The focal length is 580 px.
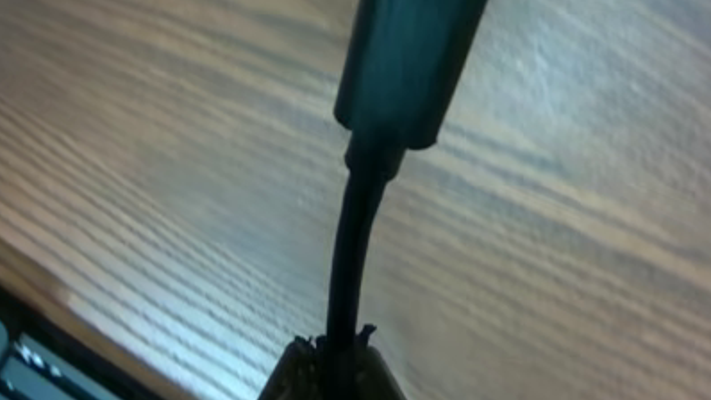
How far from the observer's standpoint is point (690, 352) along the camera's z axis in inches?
10.69

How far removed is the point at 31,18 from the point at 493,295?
0.262 metres

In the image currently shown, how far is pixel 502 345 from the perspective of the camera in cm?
27.8

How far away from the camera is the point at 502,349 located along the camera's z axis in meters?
0.278

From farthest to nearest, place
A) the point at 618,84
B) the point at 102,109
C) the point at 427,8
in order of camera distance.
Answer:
the point at 102,109 > the point at 618,84 > the point at 427,8

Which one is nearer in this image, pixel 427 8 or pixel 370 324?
pixel 427 8

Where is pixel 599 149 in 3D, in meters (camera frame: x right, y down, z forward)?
(0.111, -0.023, 0.263)

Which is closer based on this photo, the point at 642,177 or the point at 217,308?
the point at 642,177

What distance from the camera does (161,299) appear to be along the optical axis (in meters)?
0.290

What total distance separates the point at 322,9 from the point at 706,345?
23.5 centimetres

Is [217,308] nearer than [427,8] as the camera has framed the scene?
No

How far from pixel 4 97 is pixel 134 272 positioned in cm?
11.0

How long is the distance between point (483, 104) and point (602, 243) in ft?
0.276

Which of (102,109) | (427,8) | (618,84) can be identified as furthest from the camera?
(102,109)

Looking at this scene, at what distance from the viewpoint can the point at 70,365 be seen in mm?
279

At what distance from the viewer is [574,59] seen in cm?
25.9

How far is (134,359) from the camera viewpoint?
295mm

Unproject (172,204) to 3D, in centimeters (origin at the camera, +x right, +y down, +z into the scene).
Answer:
(-9.0, 0.2, 28.3)

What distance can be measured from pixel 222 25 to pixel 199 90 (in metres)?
0.033

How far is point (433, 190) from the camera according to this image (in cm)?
27.2

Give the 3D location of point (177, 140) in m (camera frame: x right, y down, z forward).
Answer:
(-0.086, -0.029, 0.279)

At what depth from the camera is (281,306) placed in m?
0.285

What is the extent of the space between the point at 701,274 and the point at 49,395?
0.310 metres
